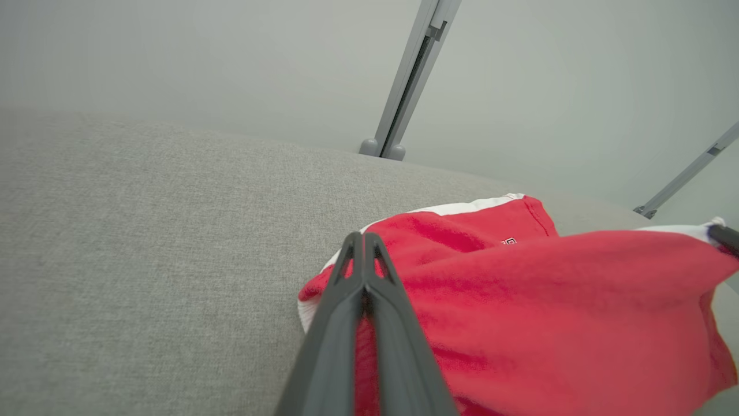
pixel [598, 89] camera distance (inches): 26
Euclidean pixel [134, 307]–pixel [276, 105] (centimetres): 54
